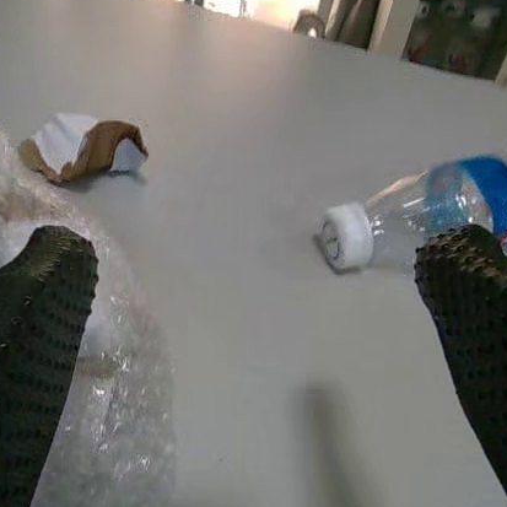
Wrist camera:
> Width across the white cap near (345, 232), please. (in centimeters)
Roughly 2.6 centimeters
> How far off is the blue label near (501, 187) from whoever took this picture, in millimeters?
Roughly 223 millimeters
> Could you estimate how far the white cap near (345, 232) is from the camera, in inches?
Roughly 9.2 inches
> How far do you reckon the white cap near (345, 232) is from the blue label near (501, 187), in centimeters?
Roughly 7.2 centimeters
